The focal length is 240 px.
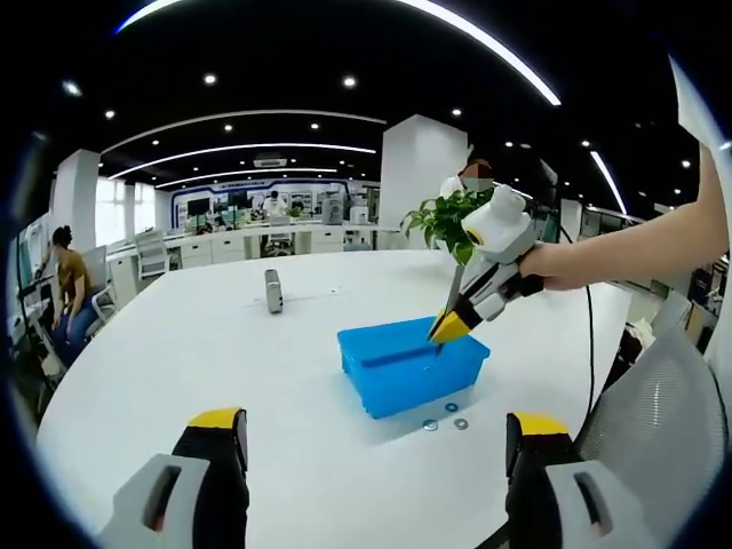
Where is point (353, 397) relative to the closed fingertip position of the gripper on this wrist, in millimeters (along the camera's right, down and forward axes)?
(-33, 60, 151)

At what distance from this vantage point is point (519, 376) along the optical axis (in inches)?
11.83

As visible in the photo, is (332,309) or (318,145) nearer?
(332,309)

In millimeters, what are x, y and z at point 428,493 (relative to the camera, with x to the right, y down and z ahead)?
(41, 165, 149)

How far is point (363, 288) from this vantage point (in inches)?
25.48

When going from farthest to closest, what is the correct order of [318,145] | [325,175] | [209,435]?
[325,175] > [318,145] > [209,435]

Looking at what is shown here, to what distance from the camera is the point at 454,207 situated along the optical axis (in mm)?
709

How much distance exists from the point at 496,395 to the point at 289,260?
3.004 ft

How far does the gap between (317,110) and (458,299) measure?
3.659 metres

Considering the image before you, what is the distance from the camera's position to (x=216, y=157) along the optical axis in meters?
3.660

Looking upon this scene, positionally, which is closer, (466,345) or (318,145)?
(466,345)

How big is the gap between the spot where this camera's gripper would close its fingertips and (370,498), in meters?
0.110

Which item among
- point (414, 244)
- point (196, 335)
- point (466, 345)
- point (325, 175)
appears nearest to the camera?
point (466, 345)

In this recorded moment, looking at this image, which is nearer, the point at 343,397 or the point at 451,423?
the point at 451,423

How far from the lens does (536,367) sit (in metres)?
0.318

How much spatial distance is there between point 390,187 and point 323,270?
2817mm

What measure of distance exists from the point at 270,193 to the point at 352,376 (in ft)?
18.185

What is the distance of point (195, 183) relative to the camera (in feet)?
12.832

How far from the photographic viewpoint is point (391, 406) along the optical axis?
9.21 inches

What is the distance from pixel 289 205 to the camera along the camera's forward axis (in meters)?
4.832

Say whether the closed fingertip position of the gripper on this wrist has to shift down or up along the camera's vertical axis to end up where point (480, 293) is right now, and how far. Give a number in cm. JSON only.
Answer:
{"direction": "up", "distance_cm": 6.2}

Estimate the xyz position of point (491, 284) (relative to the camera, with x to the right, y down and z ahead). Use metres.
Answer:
(0.123, -0.014, 0.245)

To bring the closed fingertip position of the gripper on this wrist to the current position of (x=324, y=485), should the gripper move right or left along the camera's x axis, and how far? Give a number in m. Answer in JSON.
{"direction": "left", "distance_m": 0.050}

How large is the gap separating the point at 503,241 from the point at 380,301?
0.375 meters

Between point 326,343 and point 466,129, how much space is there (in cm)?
379.4

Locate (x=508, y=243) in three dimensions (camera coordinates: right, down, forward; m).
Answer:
(0.134, -0.055, 0.219)

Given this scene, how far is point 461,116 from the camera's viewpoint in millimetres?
2470
